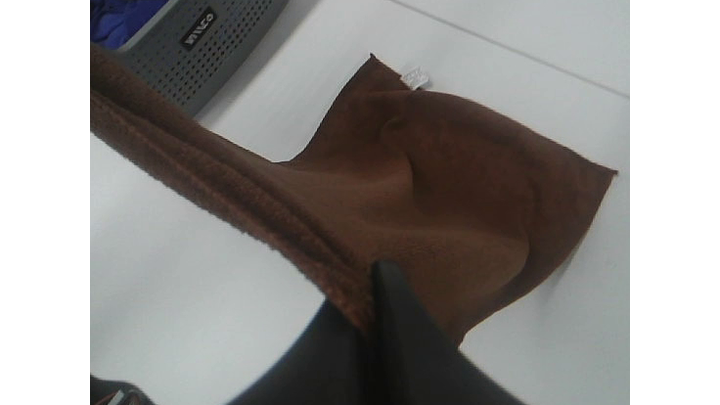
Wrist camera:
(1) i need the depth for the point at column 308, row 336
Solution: 3.4 inches, roughly.
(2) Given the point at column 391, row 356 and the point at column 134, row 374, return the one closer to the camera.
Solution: The point at column 391, row 356 is the nearer one.
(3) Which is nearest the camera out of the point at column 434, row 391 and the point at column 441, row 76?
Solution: The point at column 434, row 391 is in front.
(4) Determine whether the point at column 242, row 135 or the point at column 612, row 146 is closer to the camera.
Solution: It looks like the point at column 612, row 146 is nearer.
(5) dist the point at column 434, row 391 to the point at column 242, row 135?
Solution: Just about 22.3 inches.
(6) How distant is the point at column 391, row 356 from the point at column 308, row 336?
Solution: Straight line: 0.6 inches.
